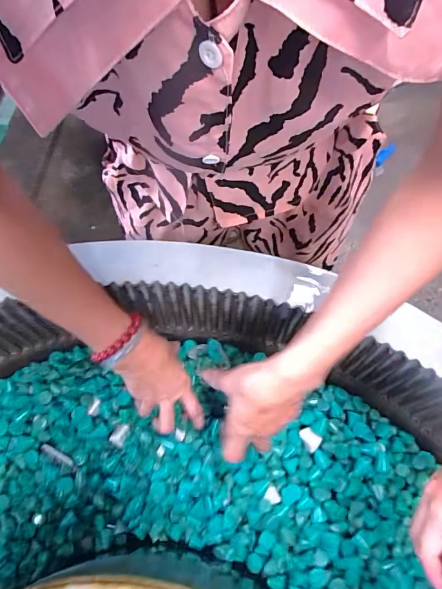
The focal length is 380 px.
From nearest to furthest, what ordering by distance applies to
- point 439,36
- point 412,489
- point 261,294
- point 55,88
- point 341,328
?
point 439,36, point 55,88, point 341,328, point 261,294, point 412,489

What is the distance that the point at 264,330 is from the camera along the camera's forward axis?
48.5 cm

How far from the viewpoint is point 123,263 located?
435 mm

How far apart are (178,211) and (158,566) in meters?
0.42

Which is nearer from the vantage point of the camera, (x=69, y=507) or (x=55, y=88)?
(x=55, y=88)

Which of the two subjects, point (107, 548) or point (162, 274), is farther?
point (107, 548)

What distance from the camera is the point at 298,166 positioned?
39.5 centimetres

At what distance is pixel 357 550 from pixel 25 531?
15.47 inches

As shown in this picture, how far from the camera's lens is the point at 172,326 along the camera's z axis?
518mm

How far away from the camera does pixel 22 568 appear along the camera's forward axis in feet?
1.50

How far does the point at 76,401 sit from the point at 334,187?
1.377 ft

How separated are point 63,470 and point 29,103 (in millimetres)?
436

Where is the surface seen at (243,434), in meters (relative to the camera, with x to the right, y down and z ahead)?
(0.022, 0.135, 0.369)

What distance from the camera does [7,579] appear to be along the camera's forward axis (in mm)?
449

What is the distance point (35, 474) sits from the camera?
0.47 m

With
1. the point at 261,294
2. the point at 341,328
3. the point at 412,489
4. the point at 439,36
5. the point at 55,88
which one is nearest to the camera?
the point at 439,36

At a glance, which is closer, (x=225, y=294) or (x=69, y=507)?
(x=225, y=294)

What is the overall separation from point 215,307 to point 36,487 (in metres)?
0.31

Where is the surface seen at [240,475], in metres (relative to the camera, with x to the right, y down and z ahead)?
(0.024, 0.227, 0.478)

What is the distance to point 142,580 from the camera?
0.29 m

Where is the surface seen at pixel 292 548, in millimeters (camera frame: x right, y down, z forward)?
(88, 311, 468)

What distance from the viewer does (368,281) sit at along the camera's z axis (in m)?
0.28
